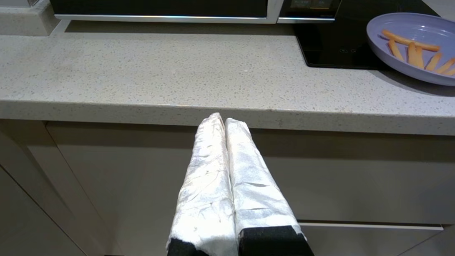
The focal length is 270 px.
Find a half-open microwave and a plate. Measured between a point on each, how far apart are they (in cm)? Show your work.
Half-open microwave: pixel (184, 4), depth ~ 45.2 cm
Plate: pixel (429, 29), depth ~ 46.4 cm
Difference across the image ~ 42.4 cm
Depth difference = 46.4 - 45.2 = 1.2 cm
Distance = sqrt(difference across the image**2 + depth difference**2) = sqrt(42.4**2 + 1.2**2) = 42.4 cm
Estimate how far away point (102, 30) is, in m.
0.494
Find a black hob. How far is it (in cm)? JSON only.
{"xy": [333, 43], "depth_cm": 45.7}
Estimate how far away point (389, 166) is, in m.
0.472
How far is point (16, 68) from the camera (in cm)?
42.4
